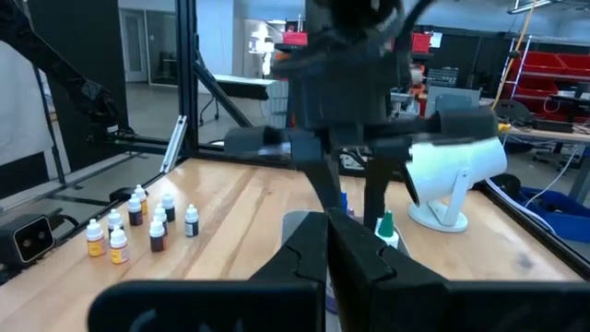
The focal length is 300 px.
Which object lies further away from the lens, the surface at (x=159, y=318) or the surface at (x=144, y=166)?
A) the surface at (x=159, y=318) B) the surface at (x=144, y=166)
B
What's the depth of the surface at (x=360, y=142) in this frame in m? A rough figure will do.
0.2 m
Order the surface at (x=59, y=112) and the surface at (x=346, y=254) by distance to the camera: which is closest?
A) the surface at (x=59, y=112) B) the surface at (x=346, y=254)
B
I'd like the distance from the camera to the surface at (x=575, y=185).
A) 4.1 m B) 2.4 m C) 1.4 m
B
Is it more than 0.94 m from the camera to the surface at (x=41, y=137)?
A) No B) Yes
B
